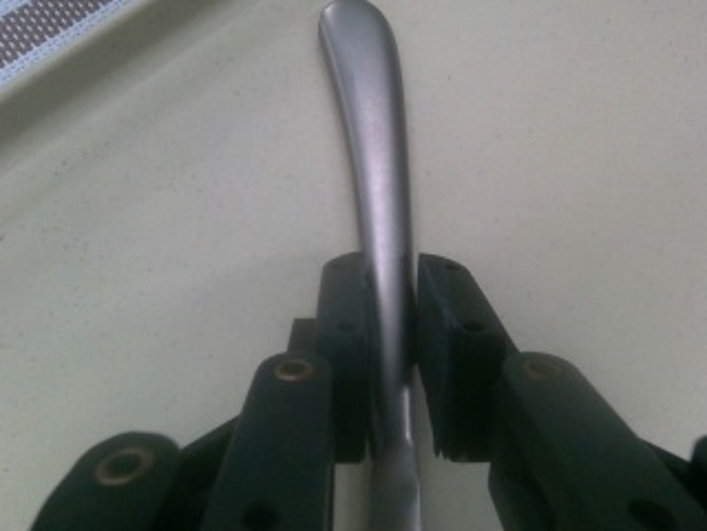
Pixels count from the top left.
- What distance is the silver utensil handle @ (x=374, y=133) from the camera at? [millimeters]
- Roughly 101 millimeters
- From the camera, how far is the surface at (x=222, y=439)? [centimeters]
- Roughly 6.7 centimeters
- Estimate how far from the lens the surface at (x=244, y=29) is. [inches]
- Roughly 4.7 inches
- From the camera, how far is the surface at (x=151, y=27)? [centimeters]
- Roughly 11.2 centimeters
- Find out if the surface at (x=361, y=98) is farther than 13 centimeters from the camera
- No
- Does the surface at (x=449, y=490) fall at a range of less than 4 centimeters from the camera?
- No
